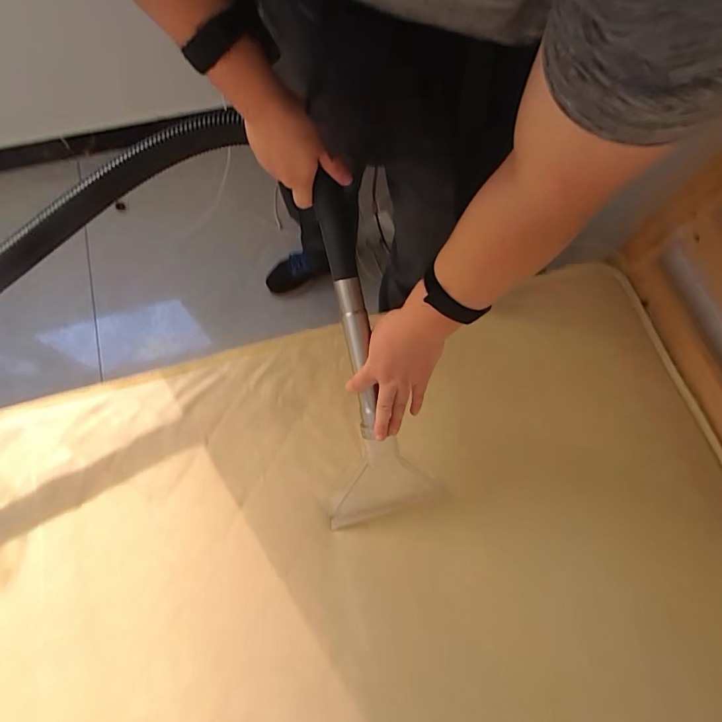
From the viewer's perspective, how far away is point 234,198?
1.201 metres

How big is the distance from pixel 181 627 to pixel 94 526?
0.192 meters

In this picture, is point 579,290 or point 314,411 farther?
point 579,290

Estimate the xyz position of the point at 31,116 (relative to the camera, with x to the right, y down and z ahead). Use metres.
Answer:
(-1.221, -0.905, 1.551)

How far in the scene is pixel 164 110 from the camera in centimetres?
145.5

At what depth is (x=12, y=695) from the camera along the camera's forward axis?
54.7 centimetres

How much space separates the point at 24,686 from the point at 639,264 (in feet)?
3.621

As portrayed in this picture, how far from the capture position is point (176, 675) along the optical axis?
561 mm

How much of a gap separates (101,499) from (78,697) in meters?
0.247

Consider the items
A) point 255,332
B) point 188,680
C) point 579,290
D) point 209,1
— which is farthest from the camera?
point 255,332

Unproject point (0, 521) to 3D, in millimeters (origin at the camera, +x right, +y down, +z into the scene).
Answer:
(-522, 232, 607)

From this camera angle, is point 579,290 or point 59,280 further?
point 59,280

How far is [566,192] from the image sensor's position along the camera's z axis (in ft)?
0.853

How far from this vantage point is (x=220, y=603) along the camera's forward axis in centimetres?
58.6

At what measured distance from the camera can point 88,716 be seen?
54.4cm

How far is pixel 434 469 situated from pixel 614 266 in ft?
1.654

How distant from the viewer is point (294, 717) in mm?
547

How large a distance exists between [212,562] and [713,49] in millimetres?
698

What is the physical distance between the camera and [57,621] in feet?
1.882

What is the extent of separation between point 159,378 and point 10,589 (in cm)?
34.4

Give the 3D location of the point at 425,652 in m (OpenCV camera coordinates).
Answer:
(0.091, 0.410, 0.590)

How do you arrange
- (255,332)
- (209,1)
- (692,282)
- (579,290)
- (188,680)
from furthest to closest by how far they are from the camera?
(255,332) > (579,290) > (692,282) > (188,680) > (209,1)

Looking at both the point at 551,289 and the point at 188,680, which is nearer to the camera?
the point at 188,680
